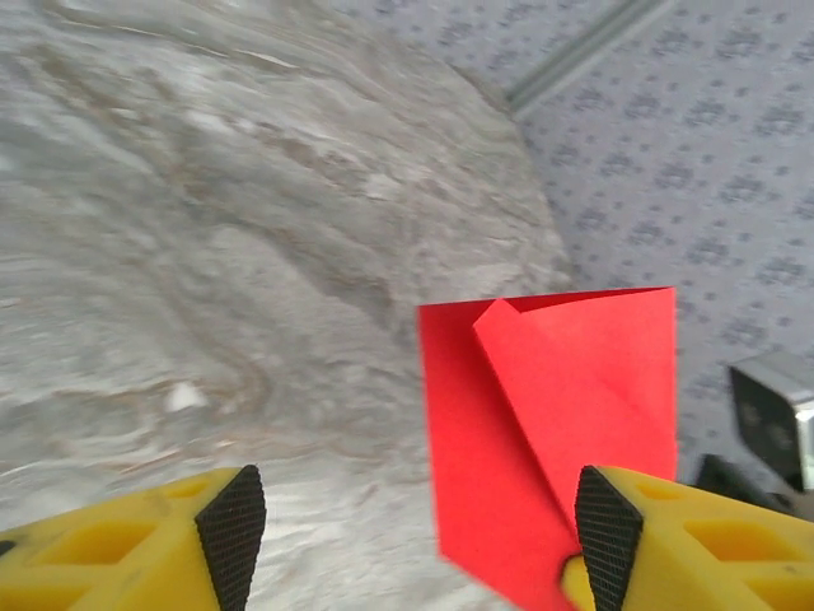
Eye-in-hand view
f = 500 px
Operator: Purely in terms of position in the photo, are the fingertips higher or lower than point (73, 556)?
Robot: Higher.
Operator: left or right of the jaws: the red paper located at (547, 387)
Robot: Right.
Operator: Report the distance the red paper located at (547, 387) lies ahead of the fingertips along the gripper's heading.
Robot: Around 3.0 in.
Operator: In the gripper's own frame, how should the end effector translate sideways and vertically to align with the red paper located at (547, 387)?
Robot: Right: 1.7 in, down: 1.1 in.
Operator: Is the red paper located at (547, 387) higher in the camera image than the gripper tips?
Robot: Yes.
